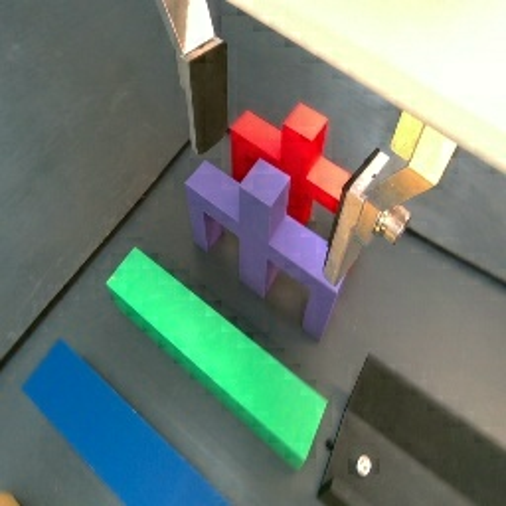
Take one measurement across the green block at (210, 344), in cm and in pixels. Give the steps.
Real span ≈ 19.8 cm
Edges: (120, 263), (313, 436)
Span in the image = sqrt((313 - 120)^2 + (436 - 263)^2) = 259 px
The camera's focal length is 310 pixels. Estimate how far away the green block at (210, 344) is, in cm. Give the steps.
Distance from the camera = focal length * real span / span in the image = 310 * 19.8 / 259 = 23.7 cm
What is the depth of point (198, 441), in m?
0.25
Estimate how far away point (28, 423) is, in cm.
25.7
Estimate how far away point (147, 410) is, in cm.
26.3
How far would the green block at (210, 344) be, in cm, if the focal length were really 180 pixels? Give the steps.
Distance from the camera = focal length * real span / span in the image = 180 * 19.8 / 259 = 13.8 cm
